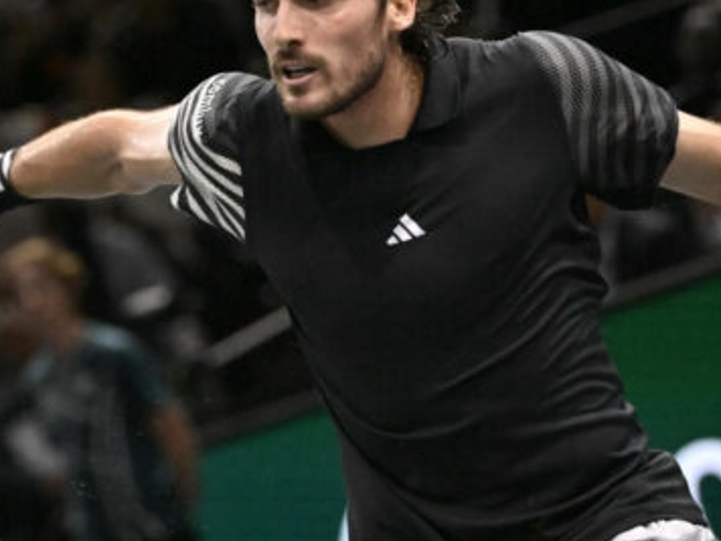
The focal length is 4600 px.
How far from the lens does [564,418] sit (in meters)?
7.88

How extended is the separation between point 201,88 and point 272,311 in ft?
17.3

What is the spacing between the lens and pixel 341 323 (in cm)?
795

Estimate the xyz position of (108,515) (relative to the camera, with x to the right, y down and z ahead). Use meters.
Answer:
(-0.75, 0.73, 13.72)

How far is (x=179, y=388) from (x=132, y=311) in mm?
509

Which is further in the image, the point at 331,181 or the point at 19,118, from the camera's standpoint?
the point at 19,118

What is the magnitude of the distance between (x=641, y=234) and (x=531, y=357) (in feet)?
18.9

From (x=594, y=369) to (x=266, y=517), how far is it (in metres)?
5.71

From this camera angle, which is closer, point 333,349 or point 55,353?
point 333,349

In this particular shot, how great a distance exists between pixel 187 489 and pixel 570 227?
5.82 m

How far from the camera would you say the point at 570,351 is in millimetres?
7941

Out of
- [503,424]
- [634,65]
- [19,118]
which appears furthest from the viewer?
[19,118]

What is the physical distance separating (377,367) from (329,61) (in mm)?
532

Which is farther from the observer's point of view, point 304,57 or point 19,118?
point 19,118

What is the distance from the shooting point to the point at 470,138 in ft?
26.0

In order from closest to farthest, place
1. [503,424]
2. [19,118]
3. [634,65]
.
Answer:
[503,424] < [634,65] < [19,118]

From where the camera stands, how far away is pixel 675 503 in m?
7.97

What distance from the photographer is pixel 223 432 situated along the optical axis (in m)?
13.7

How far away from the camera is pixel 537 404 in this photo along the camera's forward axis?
25.8 ft

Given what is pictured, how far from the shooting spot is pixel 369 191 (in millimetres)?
7902

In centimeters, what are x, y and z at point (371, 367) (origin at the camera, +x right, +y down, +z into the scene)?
(2, 17, 791)

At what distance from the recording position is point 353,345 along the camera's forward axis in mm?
7946

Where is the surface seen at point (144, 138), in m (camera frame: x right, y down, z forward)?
(-0.41, -0.25, 8.86)
